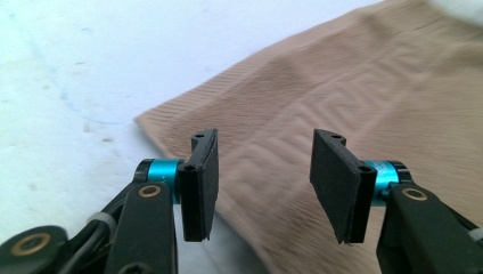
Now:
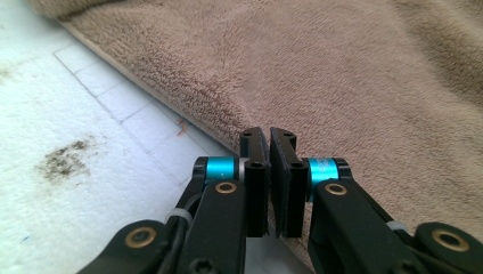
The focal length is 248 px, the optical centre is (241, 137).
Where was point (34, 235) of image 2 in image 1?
out of view
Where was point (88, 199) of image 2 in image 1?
out of view
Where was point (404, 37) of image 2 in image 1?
out of view
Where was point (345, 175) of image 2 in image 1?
on the gripper
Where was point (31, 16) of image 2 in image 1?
[146, 138]
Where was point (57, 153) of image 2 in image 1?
out of view
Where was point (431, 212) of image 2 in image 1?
out of view
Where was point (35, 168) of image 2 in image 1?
out of view
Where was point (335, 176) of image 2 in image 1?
on the gripper
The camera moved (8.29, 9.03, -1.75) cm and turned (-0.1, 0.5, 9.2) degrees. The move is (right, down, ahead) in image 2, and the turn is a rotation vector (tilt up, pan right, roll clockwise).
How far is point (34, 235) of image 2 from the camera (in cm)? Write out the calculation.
In image 1: out of view, so can't triangulate
Depth by eye: about 9.7 cm
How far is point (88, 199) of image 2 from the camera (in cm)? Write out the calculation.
In image 1: out of view, so can't triangulate
Depth by eye: about 10.6 cm
